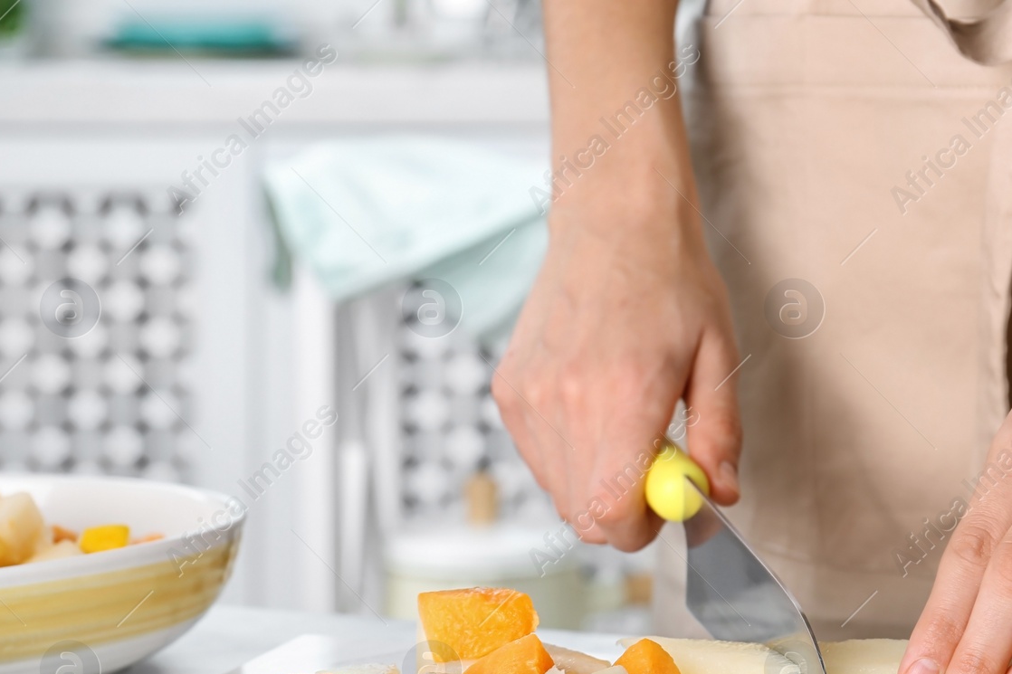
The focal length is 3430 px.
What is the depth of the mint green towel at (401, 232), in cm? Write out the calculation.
Opposite edges: (264, 182), (544, 255)
Actual size: about 22.4 cm
Size in the image = sqrt((544 - 264)^2 + (255 - 182)^2) = 289 px
Distance = focal length * actual size / size in the image = 3430 * 22.4 / 289 = 265.9 cm
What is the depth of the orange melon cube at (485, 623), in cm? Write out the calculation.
Opposite edges: (422, 628), (537, 618)
Actual size: about 3.8 cm
Size in the image = sqrt((537 - 422)^2 + (628 - 618)^2) = 115 px
Distance = focal length * actual size / size in the image = 3430 * 3.8 / 115 = 113.3 cm
